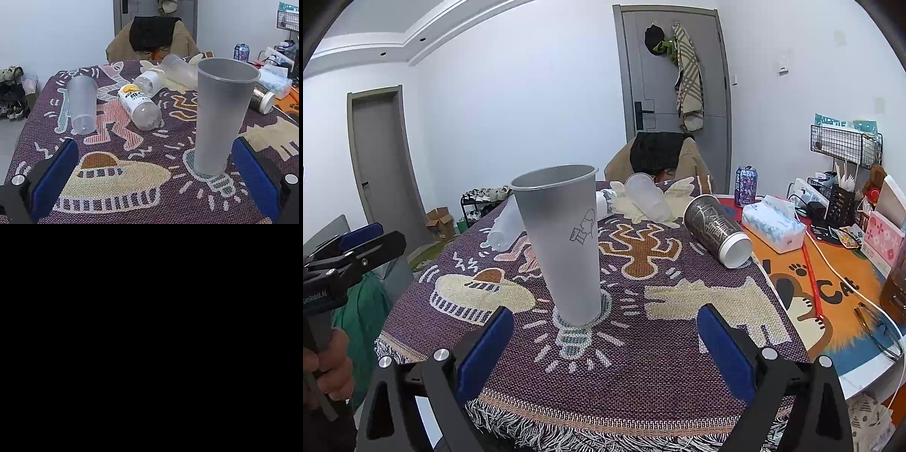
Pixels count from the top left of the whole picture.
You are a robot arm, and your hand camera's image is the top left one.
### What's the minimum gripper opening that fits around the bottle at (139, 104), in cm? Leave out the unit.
5.6

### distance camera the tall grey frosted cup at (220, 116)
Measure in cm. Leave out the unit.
23.4

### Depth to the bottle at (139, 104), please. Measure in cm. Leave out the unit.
40.8

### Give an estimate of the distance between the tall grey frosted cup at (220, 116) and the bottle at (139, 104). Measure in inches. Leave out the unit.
8.3

